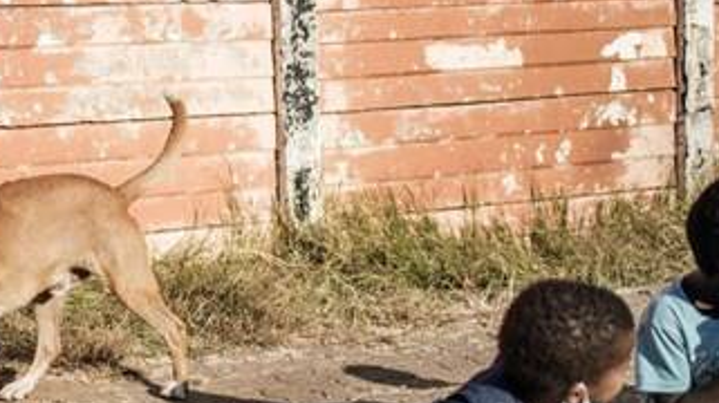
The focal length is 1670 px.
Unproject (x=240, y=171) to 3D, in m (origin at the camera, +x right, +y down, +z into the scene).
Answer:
(-0.59, -0.15, 8.30)

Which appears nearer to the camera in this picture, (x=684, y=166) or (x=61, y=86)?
(x=61, y=86)

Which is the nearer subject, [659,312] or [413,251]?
[659,312]

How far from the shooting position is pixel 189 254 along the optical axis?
7999 mm

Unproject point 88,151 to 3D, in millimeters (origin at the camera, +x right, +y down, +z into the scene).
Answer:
(-1283, -239, 7908)

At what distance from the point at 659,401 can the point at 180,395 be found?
104 inches

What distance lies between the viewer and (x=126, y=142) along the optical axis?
7.99 meters

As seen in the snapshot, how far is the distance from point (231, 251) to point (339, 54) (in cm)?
117

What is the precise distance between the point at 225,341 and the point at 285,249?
3.23ft

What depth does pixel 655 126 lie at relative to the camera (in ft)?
30.8

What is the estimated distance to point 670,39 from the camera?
9.38m

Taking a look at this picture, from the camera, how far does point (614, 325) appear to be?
401 centimetres

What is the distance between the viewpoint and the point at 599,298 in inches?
158

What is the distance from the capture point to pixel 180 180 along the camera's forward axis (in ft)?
26.6

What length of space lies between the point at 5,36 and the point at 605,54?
3336mm

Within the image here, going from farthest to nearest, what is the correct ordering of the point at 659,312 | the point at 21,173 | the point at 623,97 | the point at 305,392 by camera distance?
the point at 623,97 > the point at 21,173 > the point at 305,392 > the point at 659,312

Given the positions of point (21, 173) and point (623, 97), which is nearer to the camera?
point (21, 173)

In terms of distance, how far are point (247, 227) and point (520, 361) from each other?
4.35 meters

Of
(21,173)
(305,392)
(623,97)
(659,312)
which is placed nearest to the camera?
(659,312)

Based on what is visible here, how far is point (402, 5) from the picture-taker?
8.61m

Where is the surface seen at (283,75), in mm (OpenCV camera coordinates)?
(-378, -628, 8303)

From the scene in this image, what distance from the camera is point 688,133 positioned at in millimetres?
9434

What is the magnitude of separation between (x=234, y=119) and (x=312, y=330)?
128 centimetres
